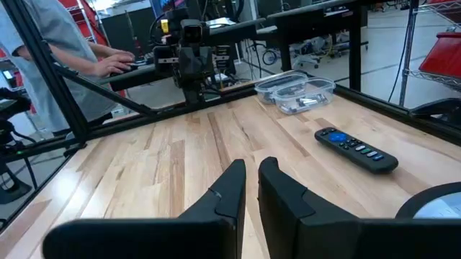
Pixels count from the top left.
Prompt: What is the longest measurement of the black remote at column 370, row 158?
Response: 0.137 m

